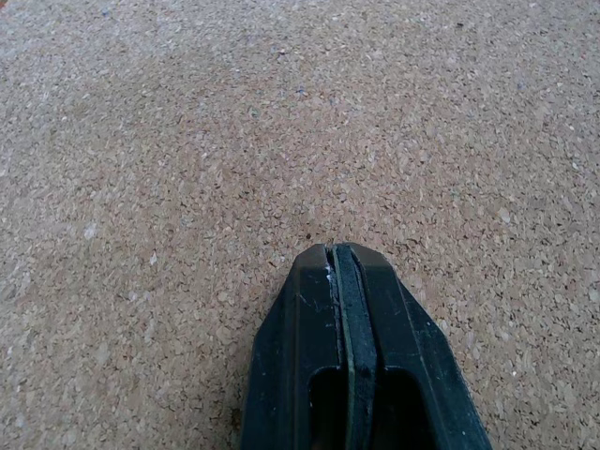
**Question:** 70 mm — is the wood-framed cork board at <188, 141> closer than that to the camera? Answer yes or no.
**Answer:** no

**Question:** Report the depth value at the point at <514, 55>. [millimetres] Reply in plain English.
**Answer:** The estimated depth of the point at <514, 55> from the camera is 138 mm.

**Question:** Is the point at <546, 352> further away from the camera than the point at <175, 236>? Answer yes or no.
**Answer:** no

**Question:** Estimate the distance between the camera and the point at <527, 207>. [millimetres] Reply in plain English.
**Answer:** Relative to the camera, the point at <527, 207> sits at a depth of 110 mm.

**Question:** whats closer to the camera the point at <298, 199> or the point at <211, 394>
Reply in plain English.
**Answer:** Out of the point at <298, 199> and the point at <211, 394>, closest to the camera is the point at <211, 394>.

**Question:** For this image, determine the depth of the point at <6, 268>. [millimetres] Reply in plain English.
**Answer:** From the lens, the point at <6, 268> is about 111 mm away.

